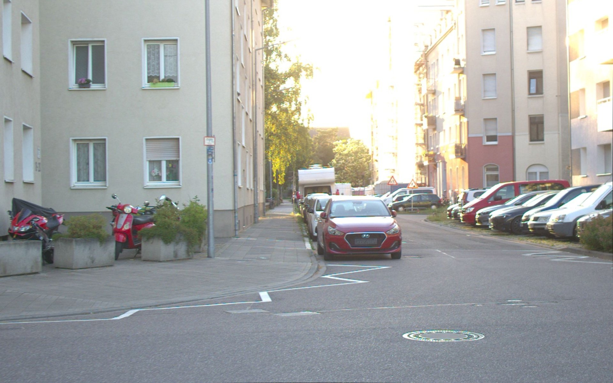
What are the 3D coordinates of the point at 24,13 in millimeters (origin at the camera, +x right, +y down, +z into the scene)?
(-6616, -4084, 25839)

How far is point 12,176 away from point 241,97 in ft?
38.6

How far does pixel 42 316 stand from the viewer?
1551 cm

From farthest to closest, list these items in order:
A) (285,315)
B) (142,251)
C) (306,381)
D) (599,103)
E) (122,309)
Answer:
(599,103) > (142,251) > (122,309) > (285,315) > (306,381)

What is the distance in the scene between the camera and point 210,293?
61.3 ft

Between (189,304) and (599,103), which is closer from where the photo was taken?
(189,304)

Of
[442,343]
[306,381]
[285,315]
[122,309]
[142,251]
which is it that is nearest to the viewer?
[306,381]

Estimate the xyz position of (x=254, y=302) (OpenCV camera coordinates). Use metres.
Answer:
(-0.79, 1.81, 17.27)

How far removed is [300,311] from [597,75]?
3866 centimetres

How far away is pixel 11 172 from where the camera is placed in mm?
24017

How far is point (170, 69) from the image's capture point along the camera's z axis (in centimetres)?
3472

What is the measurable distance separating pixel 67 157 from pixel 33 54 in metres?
6.43

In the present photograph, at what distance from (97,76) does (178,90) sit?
264 centimetres

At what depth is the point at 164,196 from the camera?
113ft

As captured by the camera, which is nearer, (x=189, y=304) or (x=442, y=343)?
(x=442, y=343)

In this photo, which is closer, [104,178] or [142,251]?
[142,251]

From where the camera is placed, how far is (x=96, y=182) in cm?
3477

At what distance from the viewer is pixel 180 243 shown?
901 inches

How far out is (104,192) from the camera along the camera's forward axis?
114ft

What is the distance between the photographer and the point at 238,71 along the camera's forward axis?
34437 millimetres

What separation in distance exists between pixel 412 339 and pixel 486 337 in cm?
76

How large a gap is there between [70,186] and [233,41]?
6849 millimetres

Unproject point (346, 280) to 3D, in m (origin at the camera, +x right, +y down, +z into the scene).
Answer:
(0.81, 1.77, 21.06)
